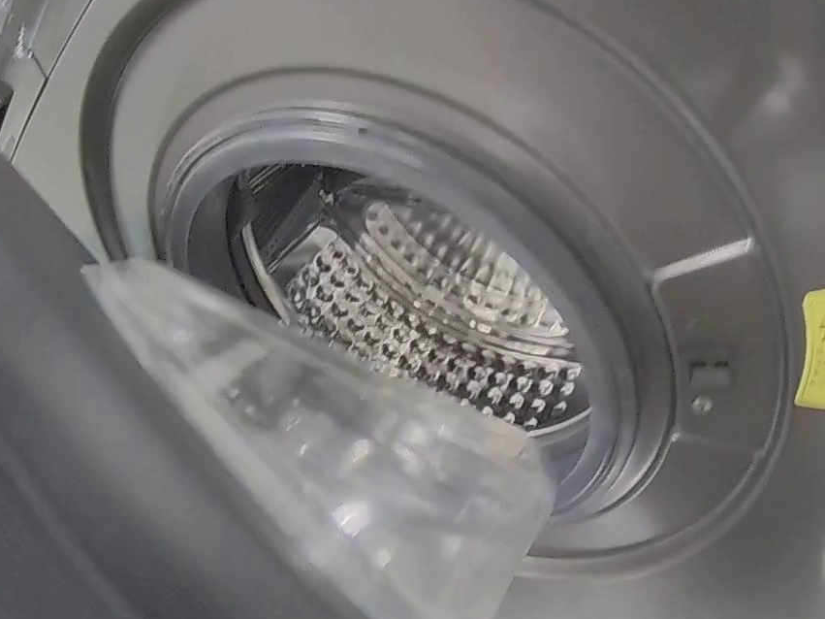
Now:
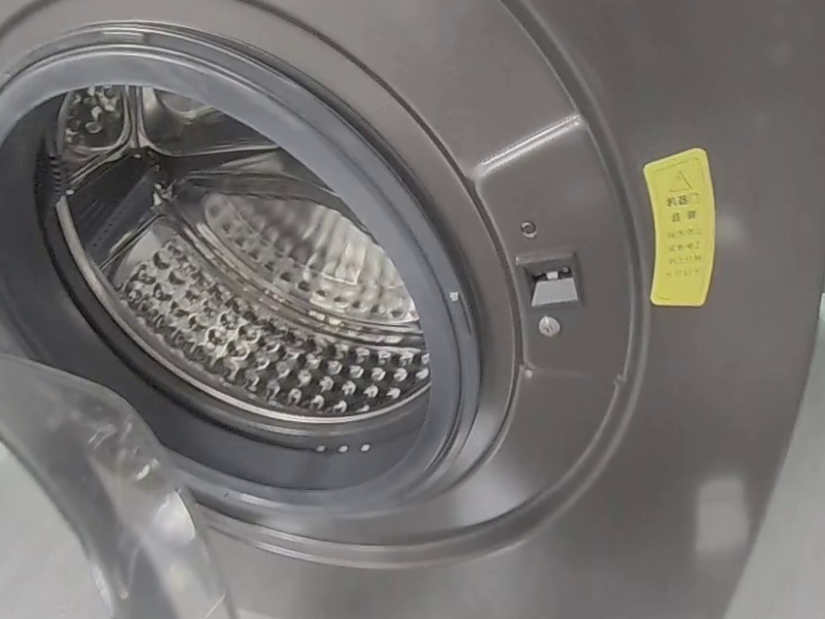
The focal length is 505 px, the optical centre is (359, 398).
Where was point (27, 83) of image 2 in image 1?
[236, 149]
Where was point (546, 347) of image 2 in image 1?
[696, 420]
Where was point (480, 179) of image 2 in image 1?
[656, 282]
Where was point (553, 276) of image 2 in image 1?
[710, 365]
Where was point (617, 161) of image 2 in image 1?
[779, 283]
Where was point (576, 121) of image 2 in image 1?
[748, 245]
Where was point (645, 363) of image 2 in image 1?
[782, 445]
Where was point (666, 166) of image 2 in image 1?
[823, 297]
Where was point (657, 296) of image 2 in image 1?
[800, 398]
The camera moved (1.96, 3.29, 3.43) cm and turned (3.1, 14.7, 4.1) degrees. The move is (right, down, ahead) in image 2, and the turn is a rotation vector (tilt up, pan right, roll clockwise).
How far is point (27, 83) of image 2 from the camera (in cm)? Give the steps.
Same point in image 1: (236, 149)
Lens distortion: too large to triangulate
Depth ≈ 17.0 cm
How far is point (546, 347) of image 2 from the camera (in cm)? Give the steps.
Same point in image 1: (696, 420)
Lens distortion: too large to triangulate
Depth ≈ 19.6 cm
